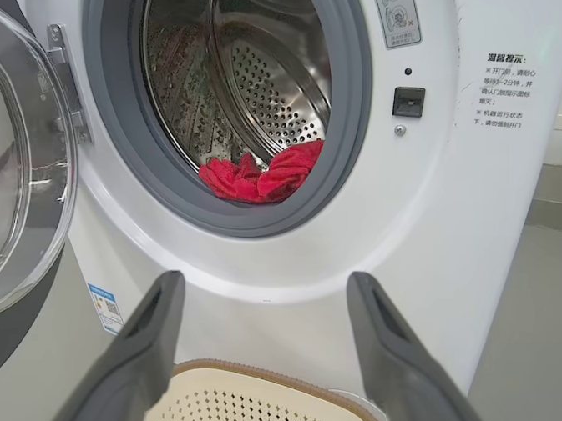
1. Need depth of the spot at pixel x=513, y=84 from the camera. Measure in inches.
Along the camera's viewing axis, the spot at pixel x=513, y=84 is 10.6 in out.
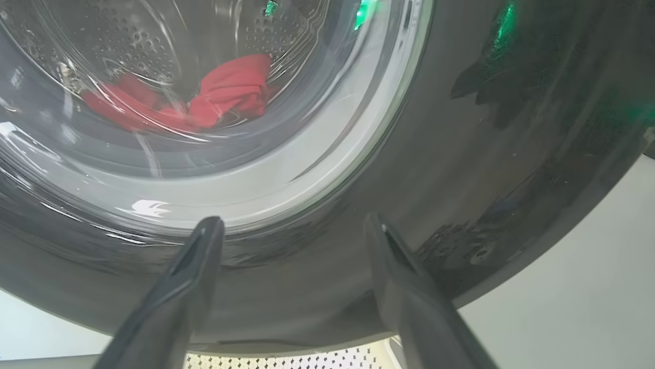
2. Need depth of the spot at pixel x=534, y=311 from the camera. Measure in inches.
Along the camera's viewing axis, the spot at pixel x=534, y=311 is 27.1 in out.
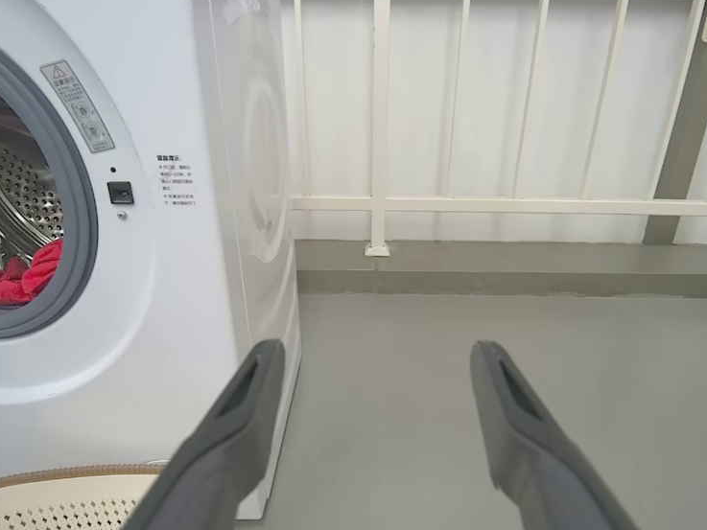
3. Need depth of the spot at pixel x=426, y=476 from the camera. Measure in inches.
Along the camera's viewing axis, the spot at pixel x=426, y=476 is 27.2 in out.
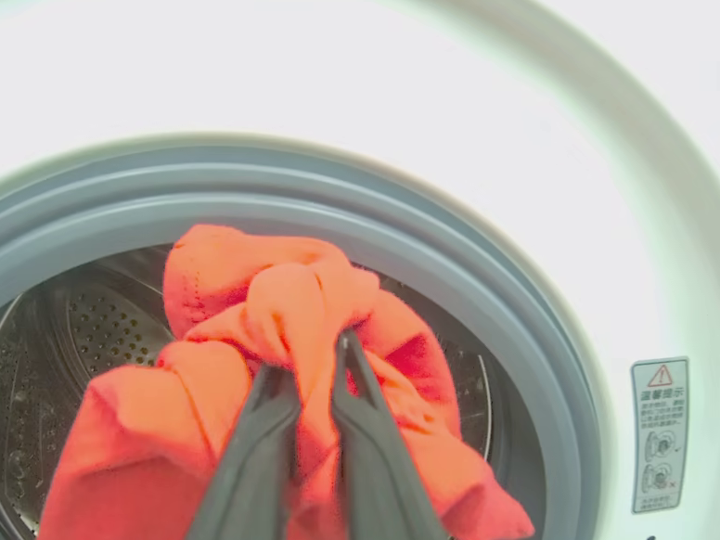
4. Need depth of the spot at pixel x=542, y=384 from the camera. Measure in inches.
Along the camera's viewing axis, the spot at pixel x=542, y=384 is 7.7 in out.
